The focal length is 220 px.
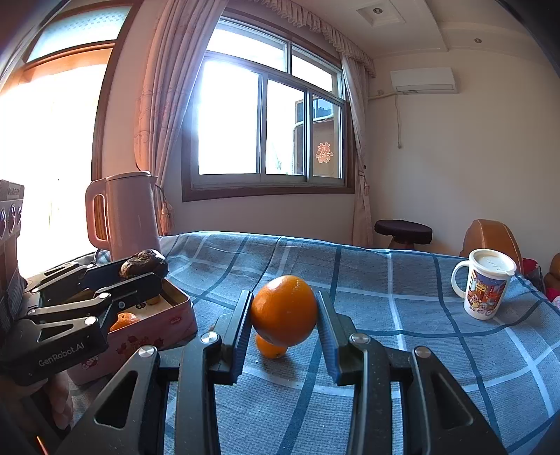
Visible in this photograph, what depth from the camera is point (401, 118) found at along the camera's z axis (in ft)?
6.220

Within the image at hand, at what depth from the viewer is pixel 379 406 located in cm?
4.2

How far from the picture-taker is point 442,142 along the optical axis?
1.619m

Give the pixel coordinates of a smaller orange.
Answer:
(270, 348)

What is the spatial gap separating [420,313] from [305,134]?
6.029 feet

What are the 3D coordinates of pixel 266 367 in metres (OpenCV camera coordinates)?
(-0.017, 0.133, 0.199)

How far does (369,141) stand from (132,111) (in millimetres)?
2435

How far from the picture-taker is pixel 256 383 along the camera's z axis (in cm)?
17.6

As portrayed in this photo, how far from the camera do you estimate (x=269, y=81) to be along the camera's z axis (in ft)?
4.578

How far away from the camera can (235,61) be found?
3.692 feet

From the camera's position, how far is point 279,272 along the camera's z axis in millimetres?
403

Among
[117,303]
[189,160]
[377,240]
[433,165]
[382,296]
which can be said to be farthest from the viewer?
[377,240]

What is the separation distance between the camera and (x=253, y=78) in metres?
1.312

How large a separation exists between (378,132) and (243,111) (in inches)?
66.08

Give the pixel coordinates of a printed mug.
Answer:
(487, 289)

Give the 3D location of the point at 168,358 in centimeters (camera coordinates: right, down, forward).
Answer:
(-4.4, 4.6, 6.6)

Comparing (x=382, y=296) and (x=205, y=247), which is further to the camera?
(x=205, y=247)

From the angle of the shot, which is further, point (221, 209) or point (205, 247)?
point (221, 209)

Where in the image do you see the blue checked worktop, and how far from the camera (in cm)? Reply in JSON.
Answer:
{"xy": [403, 315], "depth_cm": 27.6}

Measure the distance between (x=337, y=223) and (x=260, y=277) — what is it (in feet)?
6.286
